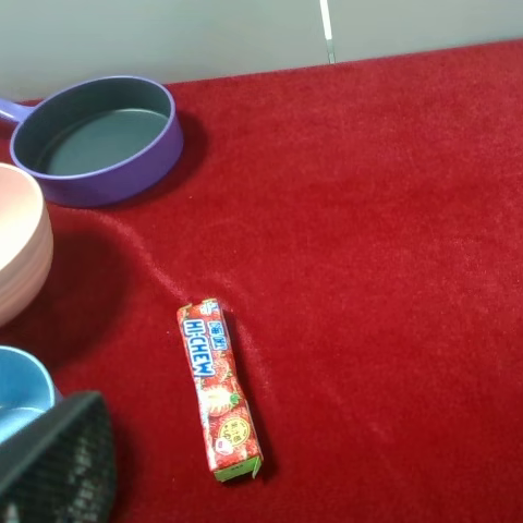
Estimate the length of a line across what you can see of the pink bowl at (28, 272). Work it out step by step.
Physical size ≈ 10.4 cm
Edges: (23, 171), (23, 308)
Apparent size = 308 − 171 = 137 px
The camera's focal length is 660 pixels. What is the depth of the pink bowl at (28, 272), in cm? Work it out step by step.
Depth = focal length × physical size / apparent size = 660 × 10.4 / 137 = 50.1 cm
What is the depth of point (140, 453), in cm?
41.6
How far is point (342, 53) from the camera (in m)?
0.694
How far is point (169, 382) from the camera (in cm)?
44.8
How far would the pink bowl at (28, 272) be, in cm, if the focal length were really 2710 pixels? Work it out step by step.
Depth = focal length × physical size / apparent size = 2710 × 10.4 / 137 = 205.7 cm
